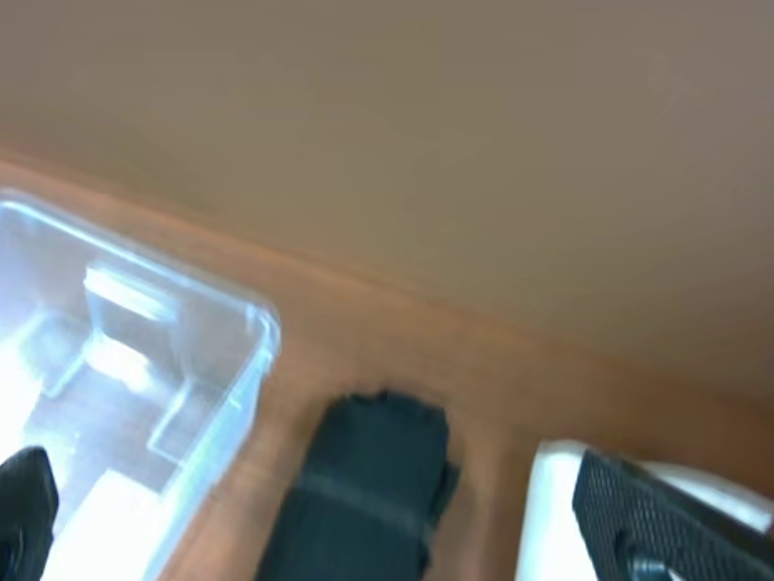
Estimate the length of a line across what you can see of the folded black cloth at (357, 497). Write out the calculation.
Real size ≈ 11.2 cm
Edges: (299, 475), (436, 527)
Apparent size = √((436 - 299)² + (527 - 475)²) = 147 px
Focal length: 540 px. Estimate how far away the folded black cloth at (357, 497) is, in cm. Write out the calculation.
Distance = focal length × real size / apparent size = 540 × 11.2 / 147 = 41.1 cm
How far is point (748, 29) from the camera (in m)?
0.28
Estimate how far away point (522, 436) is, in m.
0.51
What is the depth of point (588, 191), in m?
0.39
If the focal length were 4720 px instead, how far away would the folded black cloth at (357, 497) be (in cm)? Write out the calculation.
Distance = focal length × real size / apparent size = 4720 × 11.2 / 147 = 359.6 cm
